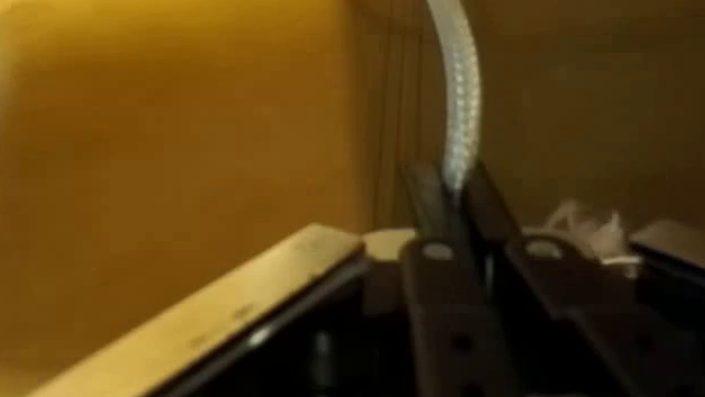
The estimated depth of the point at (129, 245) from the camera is 26.6 cm.
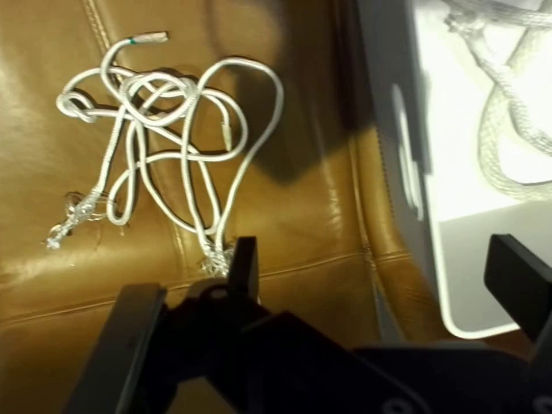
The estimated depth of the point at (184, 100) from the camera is 41.5 cm.
